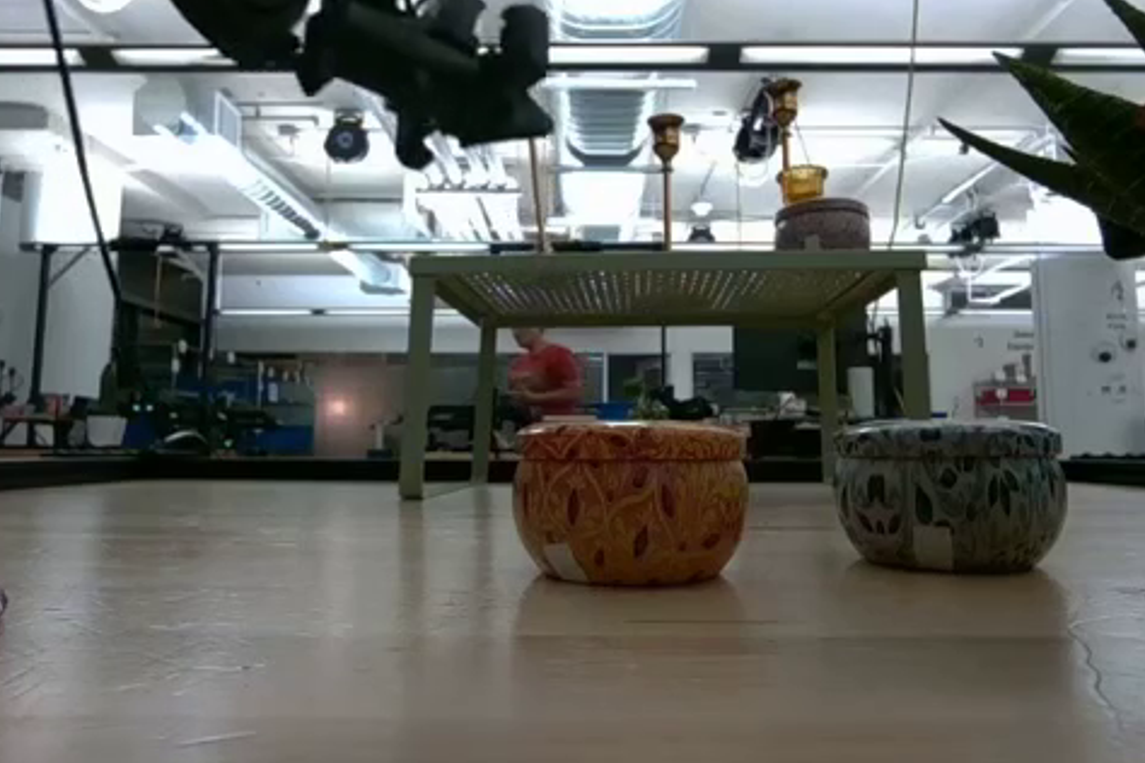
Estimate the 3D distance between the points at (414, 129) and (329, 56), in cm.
12.8
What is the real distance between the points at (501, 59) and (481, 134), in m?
0.085
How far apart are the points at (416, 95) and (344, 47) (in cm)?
6.4
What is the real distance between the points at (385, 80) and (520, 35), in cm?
10.4
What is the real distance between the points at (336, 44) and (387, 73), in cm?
4.1
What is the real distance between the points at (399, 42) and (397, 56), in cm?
1.0
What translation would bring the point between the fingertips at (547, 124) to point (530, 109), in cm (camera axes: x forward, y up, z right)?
-3.4, 0.2, -1.3
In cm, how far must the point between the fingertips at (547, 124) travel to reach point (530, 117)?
3.8
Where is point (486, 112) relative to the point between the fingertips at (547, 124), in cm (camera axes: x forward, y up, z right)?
-3.4, 0.0, -4.9
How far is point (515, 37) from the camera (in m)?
0.564
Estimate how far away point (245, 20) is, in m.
0.503
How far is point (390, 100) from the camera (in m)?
0.599
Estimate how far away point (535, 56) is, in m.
0.560
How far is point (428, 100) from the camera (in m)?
0.598
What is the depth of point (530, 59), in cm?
55.9
